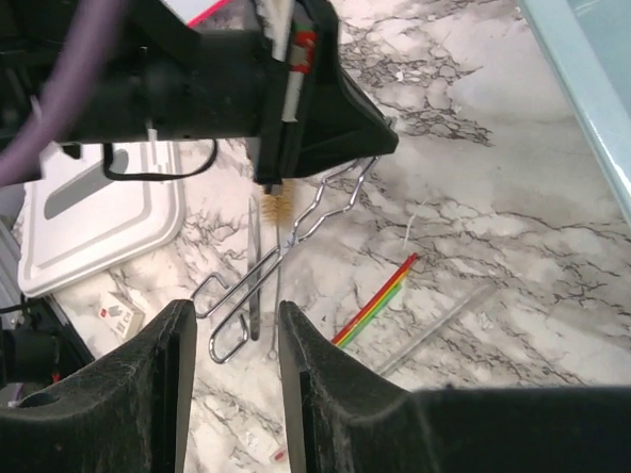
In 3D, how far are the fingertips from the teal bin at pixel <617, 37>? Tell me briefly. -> Close to 0.289m.
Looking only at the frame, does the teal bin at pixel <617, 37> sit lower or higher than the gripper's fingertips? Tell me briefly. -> The teal bin at pixel <617, 37> is higher in the frame.
